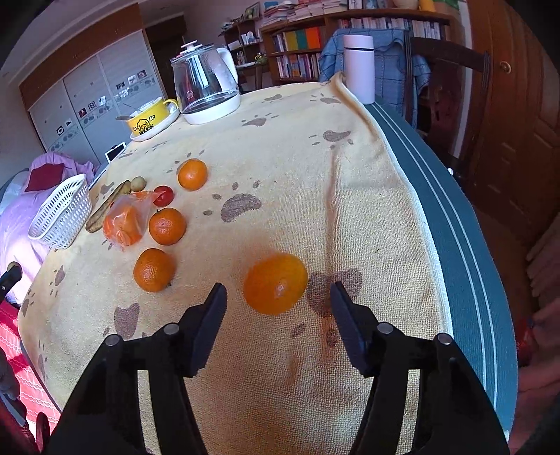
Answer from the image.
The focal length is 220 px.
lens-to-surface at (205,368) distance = 0.122 m.
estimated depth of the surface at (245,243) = 0.193 m.
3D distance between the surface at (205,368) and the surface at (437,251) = 0.207 m.
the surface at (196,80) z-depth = 0.376 m.
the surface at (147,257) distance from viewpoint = 0.160 m.
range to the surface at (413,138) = 0.274 m.
